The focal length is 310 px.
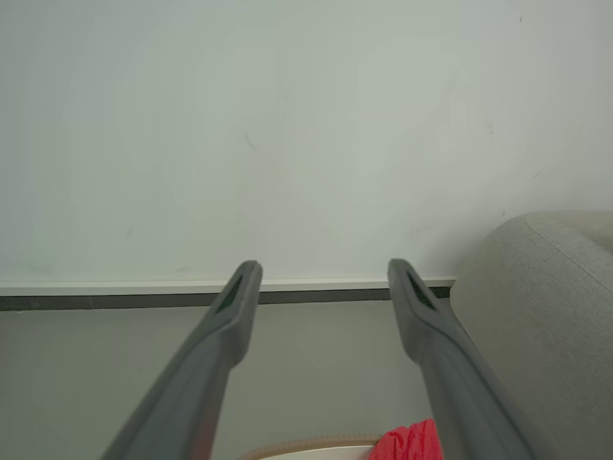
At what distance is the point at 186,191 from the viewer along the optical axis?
0.542m

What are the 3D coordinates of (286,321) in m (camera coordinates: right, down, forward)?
(-0.044, 0.203, 0.683)

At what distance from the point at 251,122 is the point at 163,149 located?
0.146m

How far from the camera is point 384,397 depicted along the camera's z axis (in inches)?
21.87

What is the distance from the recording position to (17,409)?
461mm

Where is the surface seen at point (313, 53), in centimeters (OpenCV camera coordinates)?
(1.1, -25.7, 46.0)

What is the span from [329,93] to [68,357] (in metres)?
0.641

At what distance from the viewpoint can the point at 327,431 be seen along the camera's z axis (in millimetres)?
494

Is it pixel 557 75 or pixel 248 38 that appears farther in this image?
pixel 557 75

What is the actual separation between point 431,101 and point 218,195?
39.9 centimetres

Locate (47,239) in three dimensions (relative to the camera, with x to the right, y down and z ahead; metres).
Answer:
(-0.455, 0.016, 0.548)

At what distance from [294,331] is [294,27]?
0.547 metres

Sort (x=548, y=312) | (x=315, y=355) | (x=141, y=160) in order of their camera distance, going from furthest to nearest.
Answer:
1. (x=315, y=355)
2. (x=141, y=160)
3. (x=548, y=312)

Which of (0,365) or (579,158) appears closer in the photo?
(0,365)

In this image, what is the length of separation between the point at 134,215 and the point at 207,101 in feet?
0.782

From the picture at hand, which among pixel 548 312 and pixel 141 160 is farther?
pixel 141 160

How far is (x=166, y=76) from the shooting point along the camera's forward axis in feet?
1.469

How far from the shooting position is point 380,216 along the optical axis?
63.4cm

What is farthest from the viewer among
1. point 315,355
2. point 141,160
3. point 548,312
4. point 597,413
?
point 315,355

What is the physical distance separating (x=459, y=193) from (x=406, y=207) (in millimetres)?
116

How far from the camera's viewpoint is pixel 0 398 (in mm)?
471

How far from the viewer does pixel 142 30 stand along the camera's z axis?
415 millimetres

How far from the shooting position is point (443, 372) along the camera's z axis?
66mm
